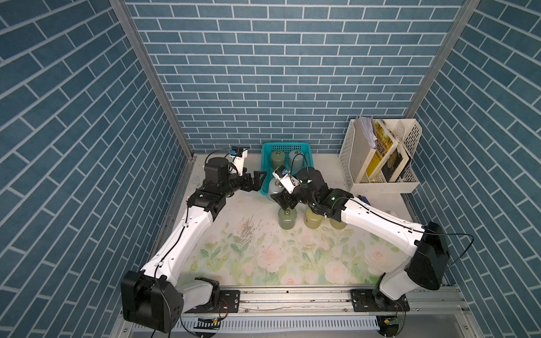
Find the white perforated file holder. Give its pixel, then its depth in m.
(376, 155), 1.016 m
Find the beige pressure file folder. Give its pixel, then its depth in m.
(363, 152), 0.844 m
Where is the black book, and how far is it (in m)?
(394, 166), 1.003 m
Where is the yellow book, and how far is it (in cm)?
(386, 142), 94.5 cm
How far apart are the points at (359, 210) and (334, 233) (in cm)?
43.3
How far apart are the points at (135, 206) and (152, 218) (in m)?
0.123
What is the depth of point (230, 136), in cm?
118.2
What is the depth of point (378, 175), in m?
1.074
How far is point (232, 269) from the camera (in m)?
0.827
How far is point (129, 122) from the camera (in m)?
0.772
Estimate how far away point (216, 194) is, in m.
0.595
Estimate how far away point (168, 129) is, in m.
1.053
